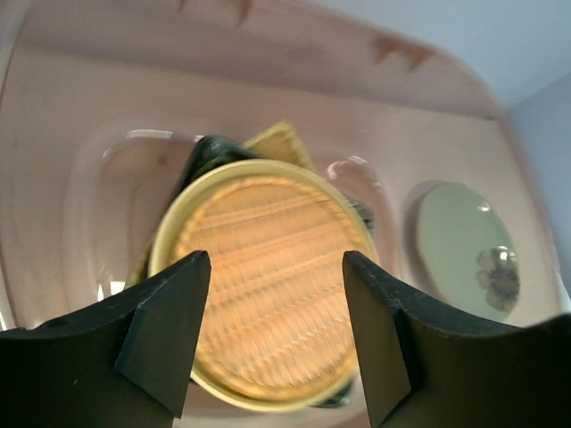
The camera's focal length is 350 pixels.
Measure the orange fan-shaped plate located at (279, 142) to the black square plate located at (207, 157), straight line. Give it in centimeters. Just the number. 7
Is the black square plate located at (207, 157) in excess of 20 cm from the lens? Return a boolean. True
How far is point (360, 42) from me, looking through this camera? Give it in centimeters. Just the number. 39
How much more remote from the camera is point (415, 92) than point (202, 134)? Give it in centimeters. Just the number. 15
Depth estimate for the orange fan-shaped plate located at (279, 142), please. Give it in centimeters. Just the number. 33
